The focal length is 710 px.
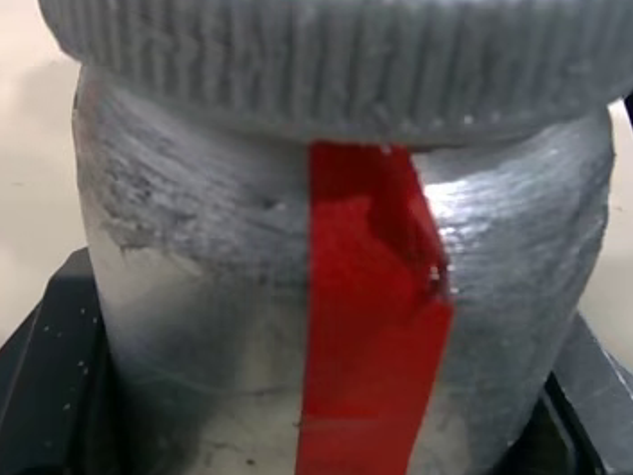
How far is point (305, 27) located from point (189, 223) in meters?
0.017

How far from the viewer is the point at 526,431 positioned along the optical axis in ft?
0.224

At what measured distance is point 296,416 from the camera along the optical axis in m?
0.058

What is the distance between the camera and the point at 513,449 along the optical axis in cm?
7.0

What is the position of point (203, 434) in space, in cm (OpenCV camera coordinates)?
(-1.0, 1.7, 6.1)

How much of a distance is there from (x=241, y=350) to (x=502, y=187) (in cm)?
2.4

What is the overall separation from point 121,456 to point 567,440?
0.042 m

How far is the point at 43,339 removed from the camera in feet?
0.218

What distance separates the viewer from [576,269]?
2.40 inches

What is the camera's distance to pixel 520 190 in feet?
0.185

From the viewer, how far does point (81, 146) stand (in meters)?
0.058

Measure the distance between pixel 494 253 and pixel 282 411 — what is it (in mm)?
21

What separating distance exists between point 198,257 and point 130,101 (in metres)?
0.013

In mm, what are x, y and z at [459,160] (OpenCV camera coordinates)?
(11, -6, 55)

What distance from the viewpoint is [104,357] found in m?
0.066

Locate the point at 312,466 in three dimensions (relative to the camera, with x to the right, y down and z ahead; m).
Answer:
(0.000, 0.020, 0.061)

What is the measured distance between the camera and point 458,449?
0.206 ft
